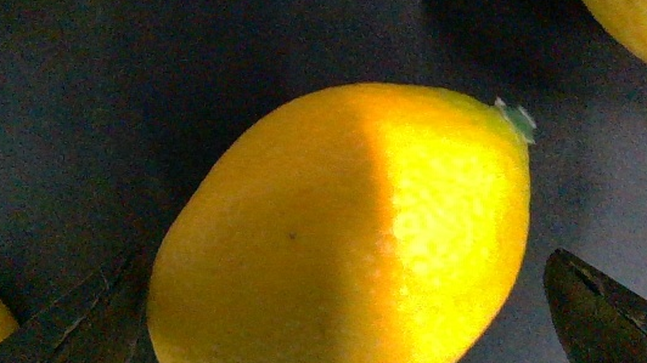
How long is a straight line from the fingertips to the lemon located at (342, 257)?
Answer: I estimate 1.2 in.
